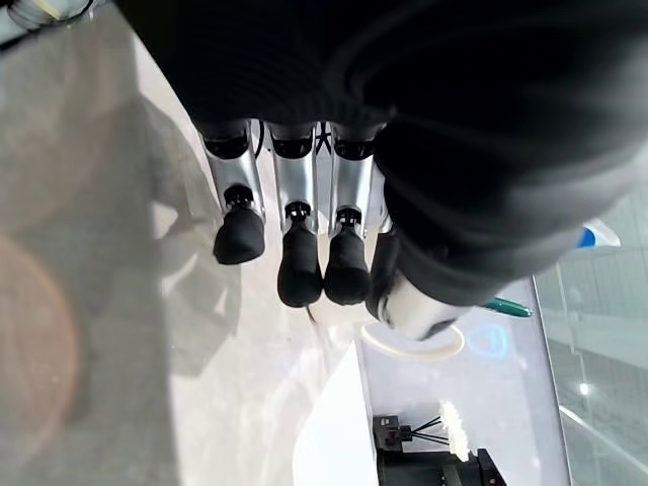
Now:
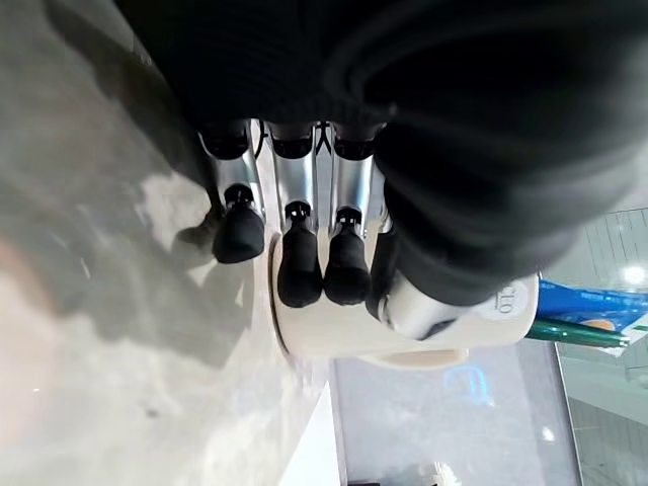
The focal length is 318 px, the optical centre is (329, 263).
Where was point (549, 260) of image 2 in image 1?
on the gripper
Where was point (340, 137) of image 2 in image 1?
on the gripper
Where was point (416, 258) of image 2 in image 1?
on the gripper
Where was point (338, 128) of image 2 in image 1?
on the gripper
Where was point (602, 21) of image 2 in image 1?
on the gripper
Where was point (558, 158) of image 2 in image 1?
on the gripper
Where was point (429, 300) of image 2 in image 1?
on the gripper
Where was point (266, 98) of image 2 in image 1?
on the gripper
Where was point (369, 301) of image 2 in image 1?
on the gripper
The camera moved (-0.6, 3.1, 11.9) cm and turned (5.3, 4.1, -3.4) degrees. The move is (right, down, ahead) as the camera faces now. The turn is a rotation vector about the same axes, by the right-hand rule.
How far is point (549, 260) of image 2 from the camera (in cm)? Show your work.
In image 1: it moves with the camera, so can't triangulate
Depth ≈ 6.3 cm
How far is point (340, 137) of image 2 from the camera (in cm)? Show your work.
In image 1: it moves with the camera, so can't triangulate
Depth ≈ 11.8 cm
